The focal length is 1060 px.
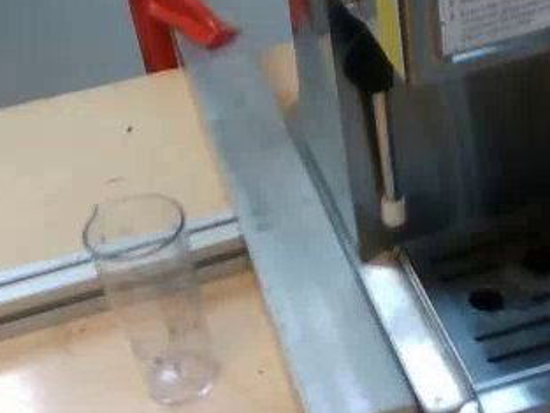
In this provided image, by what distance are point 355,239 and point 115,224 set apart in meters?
0.130

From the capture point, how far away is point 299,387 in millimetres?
523

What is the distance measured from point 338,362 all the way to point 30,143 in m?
0.396

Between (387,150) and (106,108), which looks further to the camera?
(106,108)

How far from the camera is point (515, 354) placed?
0.509 meters

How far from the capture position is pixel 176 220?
1.820 feet

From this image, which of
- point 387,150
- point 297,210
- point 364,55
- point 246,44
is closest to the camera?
point 364,55

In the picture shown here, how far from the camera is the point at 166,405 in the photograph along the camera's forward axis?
59.6 centimetres

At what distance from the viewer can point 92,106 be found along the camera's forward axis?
863mm

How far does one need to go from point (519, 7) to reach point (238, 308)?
1.036ft

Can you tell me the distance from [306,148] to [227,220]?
0.226 ft

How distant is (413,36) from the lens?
383 millimetres

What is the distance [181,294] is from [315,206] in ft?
0.387

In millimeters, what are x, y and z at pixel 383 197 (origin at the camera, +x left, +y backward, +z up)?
(-57, -559, 5)

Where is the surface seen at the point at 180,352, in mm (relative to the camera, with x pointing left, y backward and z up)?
(51, -572, -78)

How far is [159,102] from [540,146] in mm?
370

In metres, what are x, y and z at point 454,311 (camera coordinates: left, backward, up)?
(-0.091, -0.538, -0.054)

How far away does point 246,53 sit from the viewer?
791 millimetres

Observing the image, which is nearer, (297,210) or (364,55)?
(364,55)

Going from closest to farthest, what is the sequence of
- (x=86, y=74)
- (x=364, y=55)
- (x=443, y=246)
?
(x=364, y=55) < (x=443, y=246) < (x=86, y=74)

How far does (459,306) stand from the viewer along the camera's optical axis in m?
0.540

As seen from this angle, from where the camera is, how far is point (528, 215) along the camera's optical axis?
58.8 centimetres
